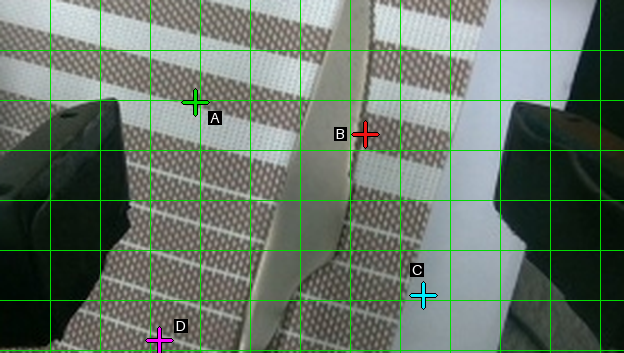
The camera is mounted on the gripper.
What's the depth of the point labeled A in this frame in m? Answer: 0.158 m.
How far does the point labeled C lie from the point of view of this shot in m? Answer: 0.159 m.
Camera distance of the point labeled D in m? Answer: 0.162 m.
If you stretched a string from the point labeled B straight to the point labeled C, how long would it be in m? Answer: 0.053 m.
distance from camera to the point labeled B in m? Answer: 0.157 m.
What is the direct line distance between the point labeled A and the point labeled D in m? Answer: 0.079 m.
